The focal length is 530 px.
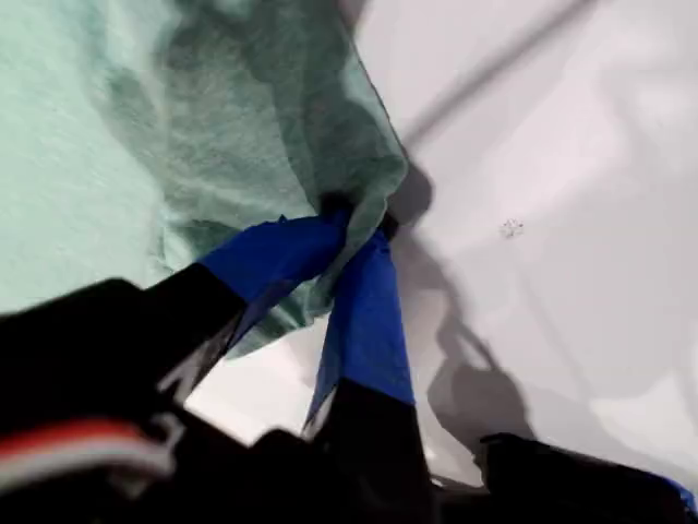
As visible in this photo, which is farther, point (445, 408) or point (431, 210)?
point (445, 408)

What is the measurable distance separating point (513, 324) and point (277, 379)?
0.111m

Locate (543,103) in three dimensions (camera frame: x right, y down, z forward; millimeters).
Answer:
(49, -40, 135)

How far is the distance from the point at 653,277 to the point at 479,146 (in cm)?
6.7

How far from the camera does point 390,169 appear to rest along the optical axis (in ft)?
0.461

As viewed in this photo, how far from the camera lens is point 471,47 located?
130 mm

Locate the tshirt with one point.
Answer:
(109,109)

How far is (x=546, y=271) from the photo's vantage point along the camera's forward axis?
16.8 cm

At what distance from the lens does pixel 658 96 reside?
127mm

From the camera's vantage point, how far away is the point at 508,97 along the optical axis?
136 millimetres

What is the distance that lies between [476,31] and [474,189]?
4.5cm

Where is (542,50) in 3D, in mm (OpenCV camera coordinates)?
(46, -50, 127)

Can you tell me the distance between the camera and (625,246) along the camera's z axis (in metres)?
0.155

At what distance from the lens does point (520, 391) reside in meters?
0.208

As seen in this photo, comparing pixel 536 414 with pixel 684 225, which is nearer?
pixel 684 225

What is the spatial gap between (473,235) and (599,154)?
0.043 m

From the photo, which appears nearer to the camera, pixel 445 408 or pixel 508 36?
pixel 508 36

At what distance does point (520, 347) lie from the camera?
0.635 feet
